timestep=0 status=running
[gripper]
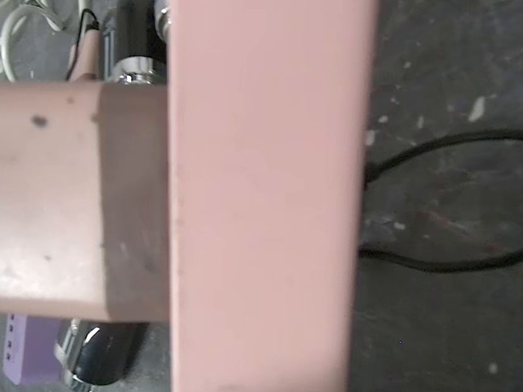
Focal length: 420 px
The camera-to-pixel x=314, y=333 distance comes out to 0.063 m.
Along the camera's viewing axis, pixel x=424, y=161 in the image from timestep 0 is 0.140 m out.
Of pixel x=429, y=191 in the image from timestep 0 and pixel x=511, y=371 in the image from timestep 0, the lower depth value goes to pixel x=511, y=371 in the image from timestep 0.
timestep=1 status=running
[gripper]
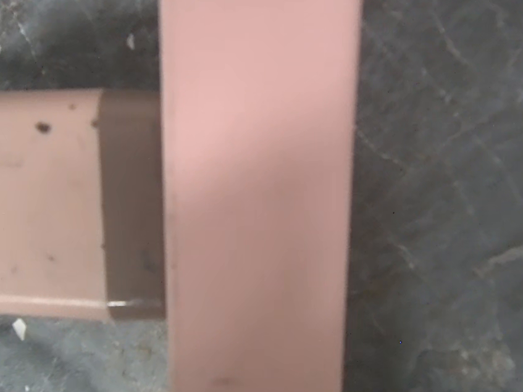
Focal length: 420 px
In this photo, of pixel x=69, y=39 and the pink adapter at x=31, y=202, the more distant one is pixel x=69, y=39.
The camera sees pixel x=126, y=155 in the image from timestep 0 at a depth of 0.075 m.
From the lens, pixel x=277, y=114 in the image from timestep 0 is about 0.059 m away.
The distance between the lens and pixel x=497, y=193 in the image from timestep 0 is 0.122 m.
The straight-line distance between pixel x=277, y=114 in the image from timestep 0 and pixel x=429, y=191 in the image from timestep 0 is 0.095 m.
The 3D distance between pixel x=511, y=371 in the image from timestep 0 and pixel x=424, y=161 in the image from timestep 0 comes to 0.064 m.
